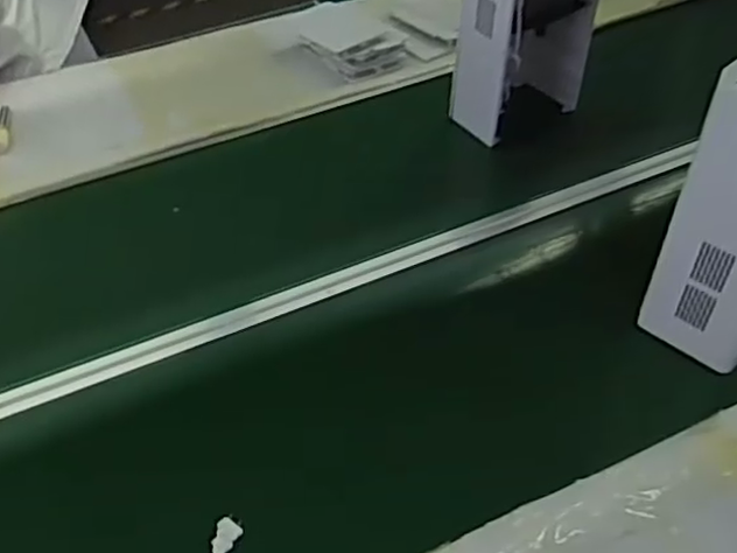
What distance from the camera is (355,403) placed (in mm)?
1063

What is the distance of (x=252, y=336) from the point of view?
104.8 cm

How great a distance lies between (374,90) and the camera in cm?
151.2

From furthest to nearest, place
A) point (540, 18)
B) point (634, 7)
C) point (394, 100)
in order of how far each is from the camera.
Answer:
point (634, 7)
point (394, 100)
point (540, 18)

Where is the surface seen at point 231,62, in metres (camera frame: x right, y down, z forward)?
(-0.265, -0.407, 1.505)

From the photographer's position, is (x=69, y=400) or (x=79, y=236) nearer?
(x=69, y=400)

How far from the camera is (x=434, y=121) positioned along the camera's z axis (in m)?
1.461

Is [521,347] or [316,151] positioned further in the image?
[316,151]

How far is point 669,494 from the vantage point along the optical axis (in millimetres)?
845

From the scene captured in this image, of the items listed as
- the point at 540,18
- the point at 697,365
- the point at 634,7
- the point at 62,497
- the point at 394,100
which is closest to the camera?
the point at 62,497

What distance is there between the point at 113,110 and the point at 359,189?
0.476m

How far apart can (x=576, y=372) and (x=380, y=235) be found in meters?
0.507

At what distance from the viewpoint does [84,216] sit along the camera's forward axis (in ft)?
5.235

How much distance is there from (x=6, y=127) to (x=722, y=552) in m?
1.304

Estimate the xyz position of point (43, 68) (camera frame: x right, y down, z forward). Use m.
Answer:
(-0.684, -0.434, 1.629)

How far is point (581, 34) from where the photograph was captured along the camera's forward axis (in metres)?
1.324

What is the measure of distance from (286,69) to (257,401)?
715 millimetres

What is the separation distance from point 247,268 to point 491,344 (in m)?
0.618

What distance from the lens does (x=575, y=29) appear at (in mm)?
1316

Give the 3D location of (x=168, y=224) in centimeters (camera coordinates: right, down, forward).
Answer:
(-41.8, -10.6, 159.2)

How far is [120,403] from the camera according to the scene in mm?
983

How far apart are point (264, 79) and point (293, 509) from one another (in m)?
0.856

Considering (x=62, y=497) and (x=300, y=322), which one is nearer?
(x=62, y=497)
